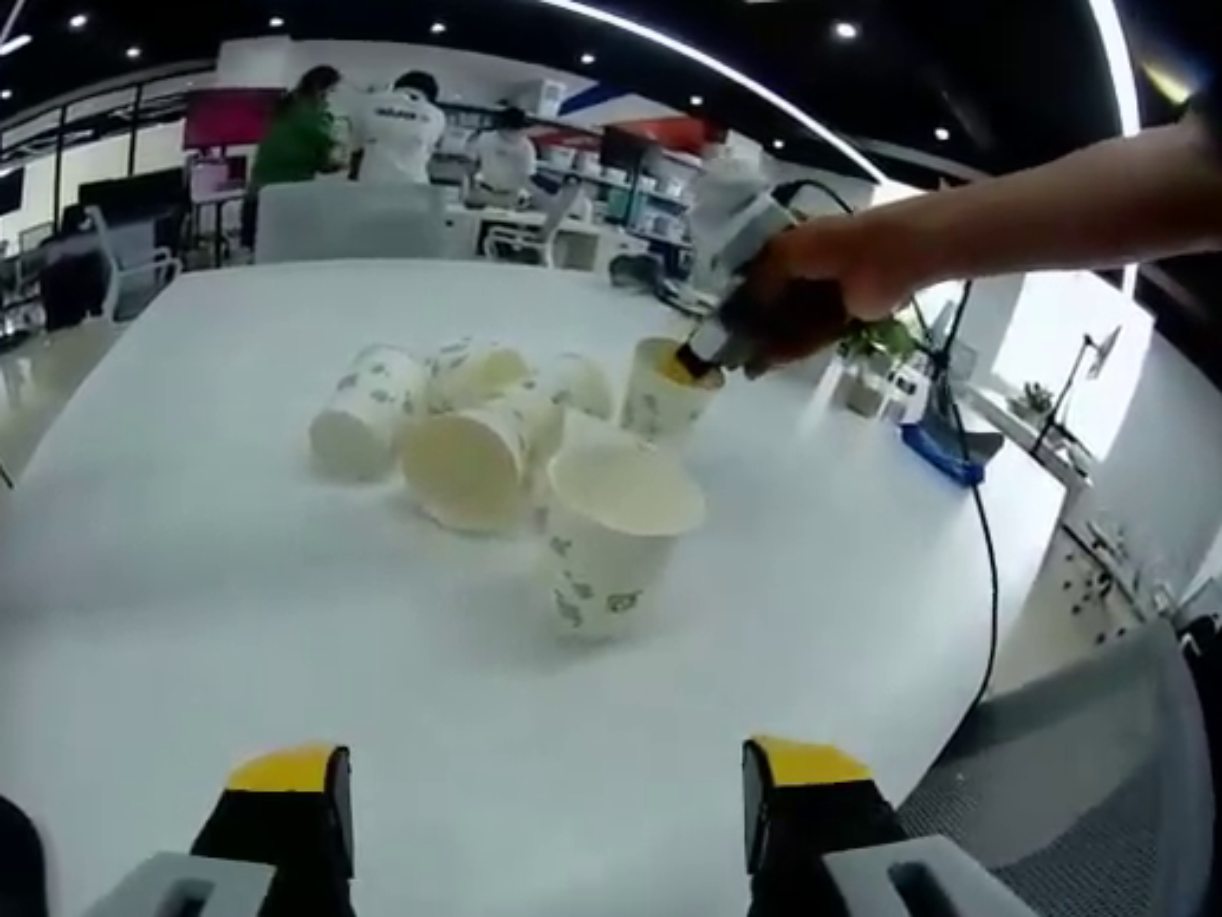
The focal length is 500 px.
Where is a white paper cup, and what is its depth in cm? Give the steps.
Position in the image: (660, 410)
Endpoints: (631, 370), (699, 418)
Size in the image = √((699 - 631)² + (418 - 370)²) = 83 px
Actual size ≈ 6.3 cm
Distance = focal length · actual size / size in the image = 500 · 6.3 / 83 = 38.0 cm
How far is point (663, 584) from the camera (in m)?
0.30
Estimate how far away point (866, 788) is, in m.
0.07
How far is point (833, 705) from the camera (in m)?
0.24
